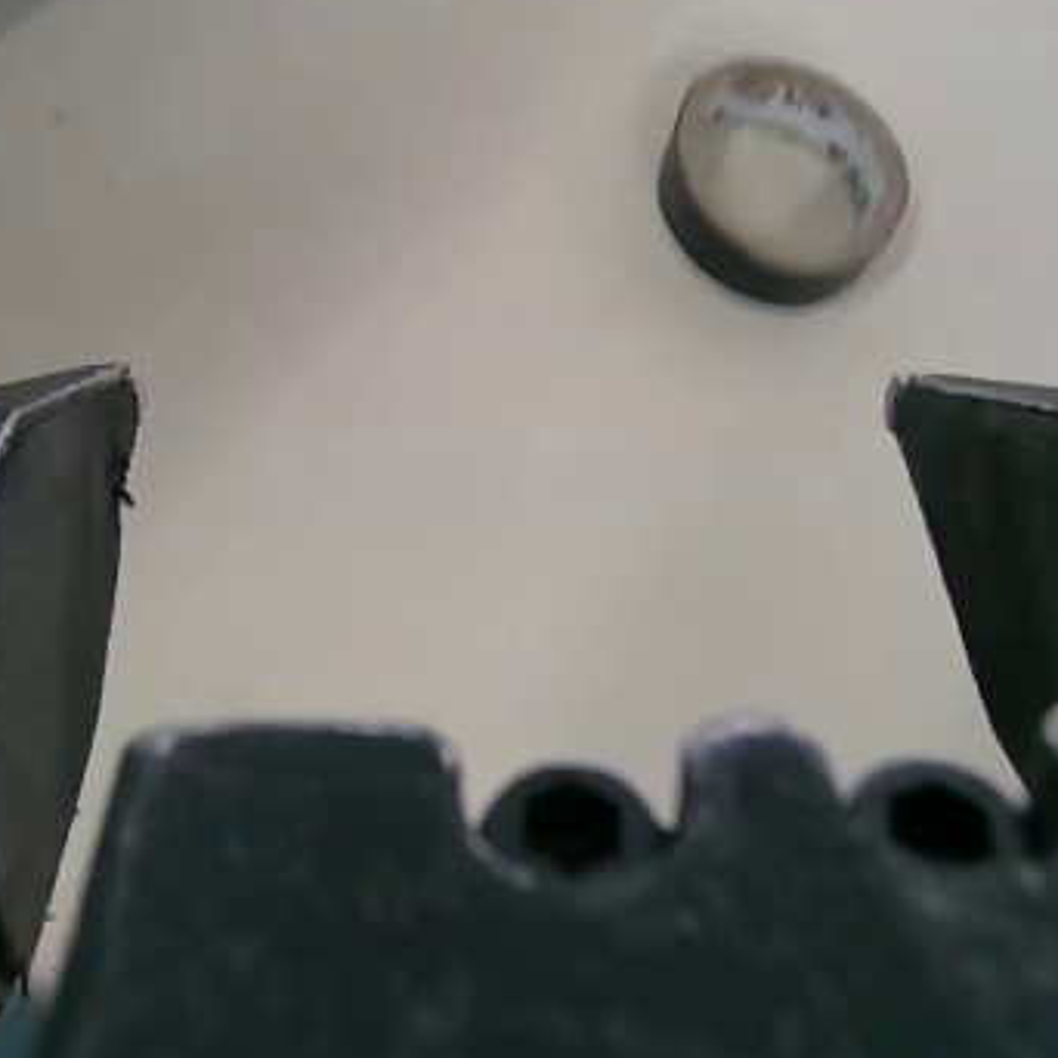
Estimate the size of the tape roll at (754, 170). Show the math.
Physical span: about 5.1 cm
Endpoints: (676, 131), (889, 237)
Span in pixels = sqrt((889 - 676)^2 + (237 - 131)^2) = 238 px
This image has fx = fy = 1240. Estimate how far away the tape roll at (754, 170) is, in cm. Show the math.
Distance = focal length * physical span / span in pixels = 1240 * 5.1 / 238 = 26.6 cm
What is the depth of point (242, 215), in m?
0.264
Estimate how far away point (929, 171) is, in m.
0.287
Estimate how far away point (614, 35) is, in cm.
29.5
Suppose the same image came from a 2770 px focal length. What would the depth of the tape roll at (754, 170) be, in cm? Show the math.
Distance = focal length * physical span / span in pixels = 2770 * 5.1 / 238 = 59.4 cm
